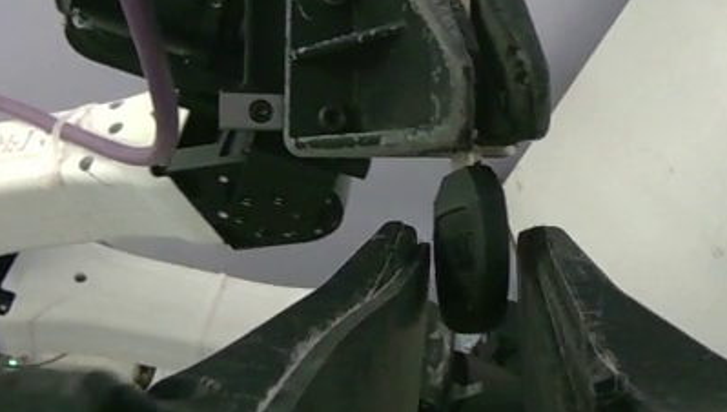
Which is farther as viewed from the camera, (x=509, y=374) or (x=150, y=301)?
(x=509, y=374)

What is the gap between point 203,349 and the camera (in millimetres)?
480

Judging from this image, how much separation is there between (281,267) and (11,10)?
13.34 inches

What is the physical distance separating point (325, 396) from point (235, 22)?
8.58 inches

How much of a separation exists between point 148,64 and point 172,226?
0.108 m

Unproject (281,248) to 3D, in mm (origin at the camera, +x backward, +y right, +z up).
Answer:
(-825, -79, -42)

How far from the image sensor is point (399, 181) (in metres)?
0.800

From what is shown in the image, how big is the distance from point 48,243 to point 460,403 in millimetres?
264

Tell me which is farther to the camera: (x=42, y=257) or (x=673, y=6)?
(x=673, y=6)

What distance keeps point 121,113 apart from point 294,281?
0.491 metres

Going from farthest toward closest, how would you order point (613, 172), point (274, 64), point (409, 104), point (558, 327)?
point (613, 172) > point (274, 64) > point (409, 104) > point (558, 327)

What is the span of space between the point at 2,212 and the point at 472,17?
31.8 centimetres

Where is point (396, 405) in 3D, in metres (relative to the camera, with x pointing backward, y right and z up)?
(-0.098, 0.004, -0.024)

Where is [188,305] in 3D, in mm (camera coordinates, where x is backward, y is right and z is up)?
(-483, -98, -56)

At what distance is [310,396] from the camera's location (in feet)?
0.237

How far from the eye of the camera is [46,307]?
0.468 m

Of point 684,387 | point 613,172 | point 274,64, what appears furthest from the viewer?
point 613,172

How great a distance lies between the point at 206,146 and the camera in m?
0.331

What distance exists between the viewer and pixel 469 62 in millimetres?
125

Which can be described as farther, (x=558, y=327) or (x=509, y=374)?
(x=509, y=374)

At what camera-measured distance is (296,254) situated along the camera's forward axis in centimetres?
83.1

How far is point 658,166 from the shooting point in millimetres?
529

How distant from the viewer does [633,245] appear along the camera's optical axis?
1.715ft
